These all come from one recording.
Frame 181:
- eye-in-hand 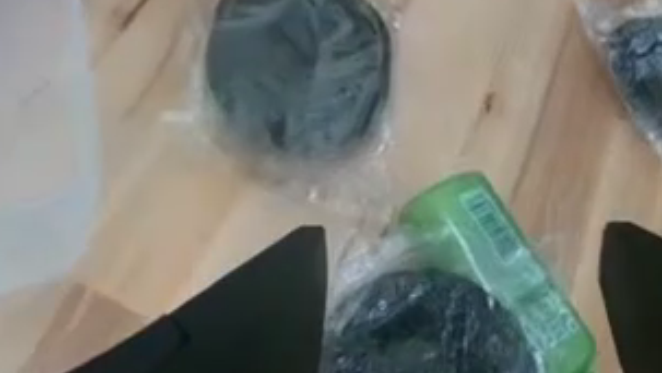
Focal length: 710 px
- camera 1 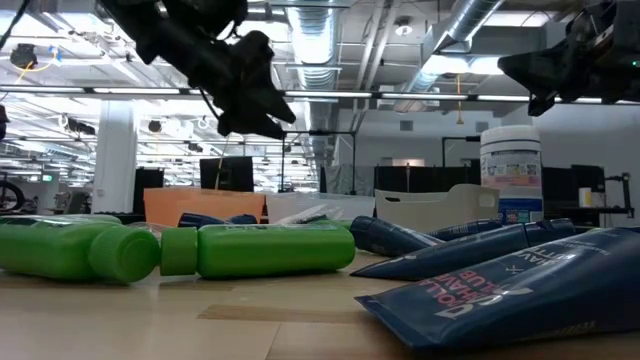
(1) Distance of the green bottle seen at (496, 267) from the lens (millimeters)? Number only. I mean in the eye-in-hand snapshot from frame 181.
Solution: 241
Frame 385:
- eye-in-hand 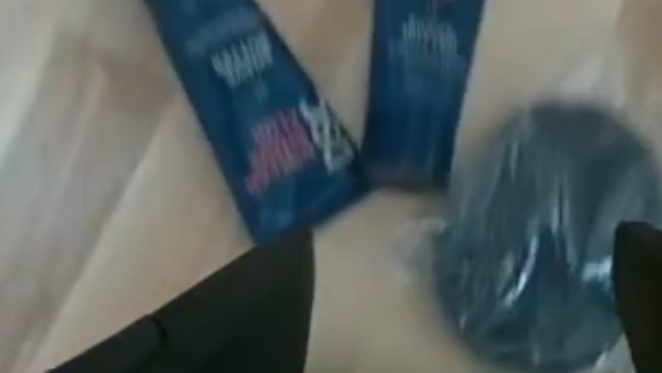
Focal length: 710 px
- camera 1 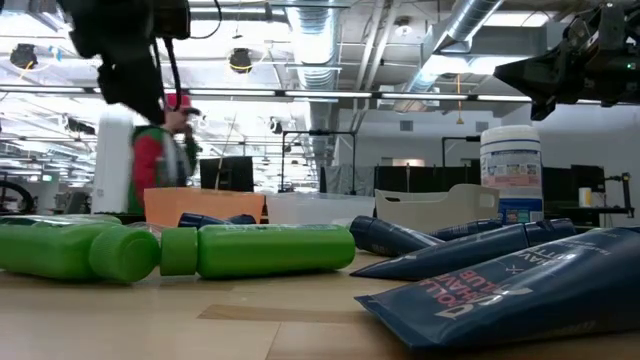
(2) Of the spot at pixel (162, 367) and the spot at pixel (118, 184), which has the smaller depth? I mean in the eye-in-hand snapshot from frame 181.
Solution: spot at pixel (162, 367)
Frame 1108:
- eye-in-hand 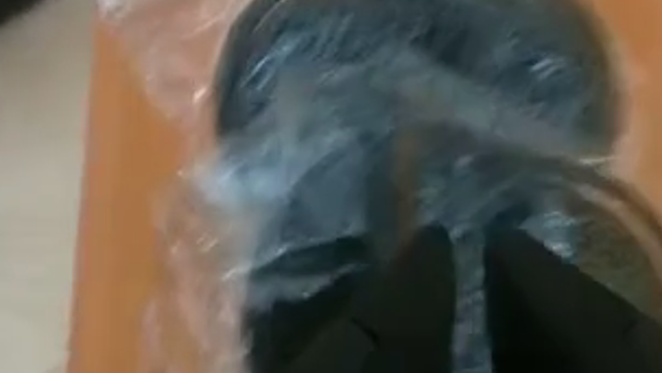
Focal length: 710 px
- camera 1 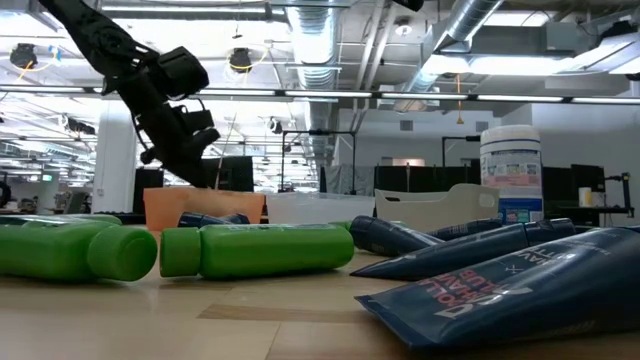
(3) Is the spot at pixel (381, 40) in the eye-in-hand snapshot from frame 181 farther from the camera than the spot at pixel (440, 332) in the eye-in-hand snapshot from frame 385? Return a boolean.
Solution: true
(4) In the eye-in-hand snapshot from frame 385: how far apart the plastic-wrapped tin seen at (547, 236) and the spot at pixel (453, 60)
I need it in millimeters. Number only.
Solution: 65
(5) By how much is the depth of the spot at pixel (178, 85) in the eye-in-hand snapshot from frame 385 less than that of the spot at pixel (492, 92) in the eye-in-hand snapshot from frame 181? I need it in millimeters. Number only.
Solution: 86
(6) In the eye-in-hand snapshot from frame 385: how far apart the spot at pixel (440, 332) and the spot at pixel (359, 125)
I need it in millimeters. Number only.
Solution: 73
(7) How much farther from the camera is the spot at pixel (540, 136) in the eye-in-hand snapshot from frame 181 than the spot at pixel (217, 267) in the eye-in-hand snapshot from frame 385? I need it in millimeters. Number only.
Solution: 83
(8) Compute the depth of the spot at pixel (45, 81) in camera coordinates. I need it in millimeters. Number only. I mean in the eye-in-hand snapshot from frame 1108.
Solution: 208
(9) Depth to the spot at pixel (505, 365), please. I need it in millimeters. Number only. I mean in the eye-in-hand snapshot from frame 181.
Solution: 224
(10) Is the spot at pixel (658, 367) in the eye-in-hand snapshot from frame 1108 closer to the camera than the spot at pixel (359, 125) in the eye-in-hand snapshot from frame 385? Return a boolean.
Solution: true
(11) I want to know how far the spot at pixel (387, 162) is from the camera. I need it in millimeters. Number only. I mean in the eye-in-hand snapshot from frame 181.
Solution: 287
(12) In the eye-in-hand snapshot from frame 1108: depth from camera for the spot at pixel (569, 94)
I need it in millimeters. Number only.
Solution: 135
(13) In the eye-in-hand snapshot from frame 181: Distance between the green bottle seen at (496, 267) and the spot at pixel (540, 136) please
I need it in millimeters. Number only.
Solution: 90
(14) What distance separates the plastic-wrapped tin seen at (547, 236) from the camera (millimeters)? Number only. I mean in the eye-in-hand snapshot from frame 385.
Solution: 224
